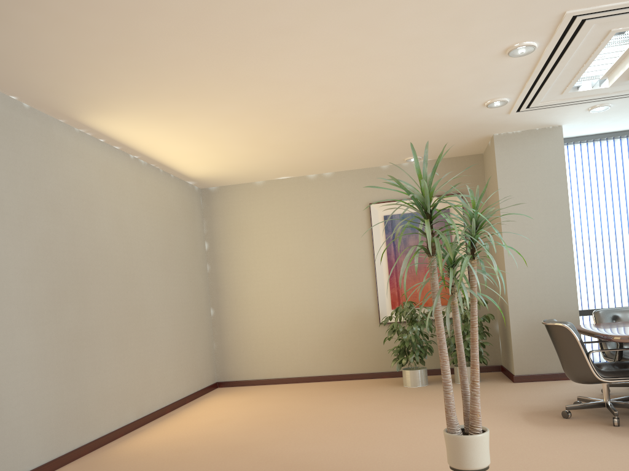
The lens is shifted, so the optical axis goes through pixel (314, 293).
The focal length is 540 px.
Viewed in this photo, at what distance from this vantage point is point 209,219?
8.23m

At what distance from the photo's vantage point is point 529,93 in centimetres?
525

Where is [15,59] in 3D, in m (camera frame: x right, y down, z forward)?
(-2.05, -1.61, 3.72)

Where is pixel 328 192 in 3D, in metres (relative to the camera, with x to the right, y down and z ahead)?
(0.21, -1.47, 7.91)

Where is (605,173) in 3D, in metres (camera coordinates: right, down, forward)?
(3.81, -1.56, 7.09)

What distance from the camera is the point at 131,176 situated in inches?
242

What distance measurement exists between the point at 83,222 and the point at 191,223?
106 inches

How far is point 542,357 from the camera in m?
6.53

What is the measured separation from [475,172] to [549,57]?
3141 mm

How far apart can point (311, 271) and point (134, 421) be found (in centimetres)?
335

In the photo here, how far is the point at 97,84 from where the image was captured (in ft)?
13.9

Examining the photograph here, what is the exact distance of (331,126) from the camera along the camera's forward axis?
575 centimetres

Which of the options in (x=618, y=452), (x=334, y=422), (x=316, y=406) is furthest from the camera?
(x=316, y=406)

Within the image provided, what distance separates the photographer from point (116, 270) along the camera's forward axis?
223 inches

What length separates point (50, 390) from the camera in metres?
4.49

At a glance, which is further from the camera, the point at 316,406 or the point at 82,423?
the point at 316,406

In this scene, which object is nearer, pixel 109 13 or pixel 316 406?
pixel 109 13

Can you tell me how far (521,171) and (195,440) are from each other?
4843mm

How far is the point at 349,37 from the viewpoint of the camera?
3816mm

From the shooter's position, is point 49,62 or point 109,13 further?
point 49,62

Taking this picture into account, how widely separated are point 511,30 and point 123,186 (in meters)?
4.14

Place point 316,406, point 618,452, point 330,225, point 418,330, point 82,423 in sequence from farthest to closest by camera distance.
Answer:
point 330,225 > point 418,330 > point 316,406 > point 82,423 > point 618,452

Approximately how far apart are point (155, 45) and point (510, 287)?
4.80 metres
